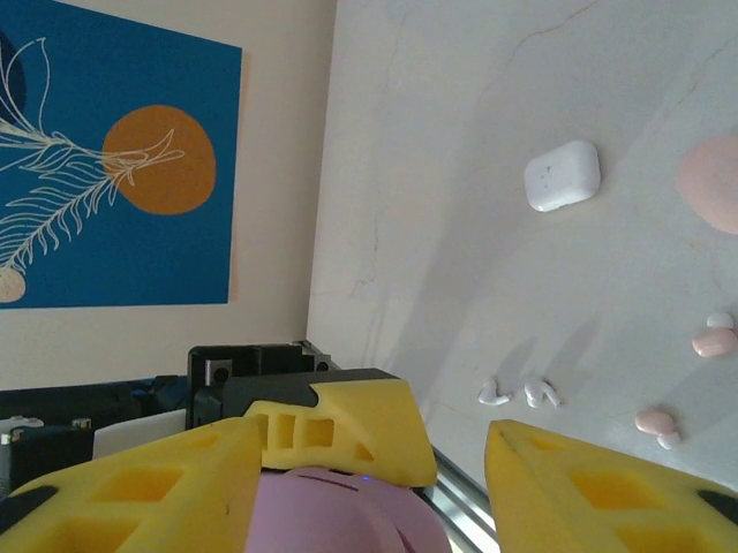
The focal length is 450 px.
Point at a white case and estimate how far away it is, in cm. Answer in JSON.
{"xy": [564, 175], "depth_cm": 33.2}
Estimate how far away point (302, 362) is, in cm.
19.1
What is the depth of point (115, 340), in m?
0.697
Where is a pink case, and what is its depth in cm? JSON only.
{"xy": [714, 184], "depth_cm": 24.5}
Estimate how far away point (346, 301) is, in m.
0.668
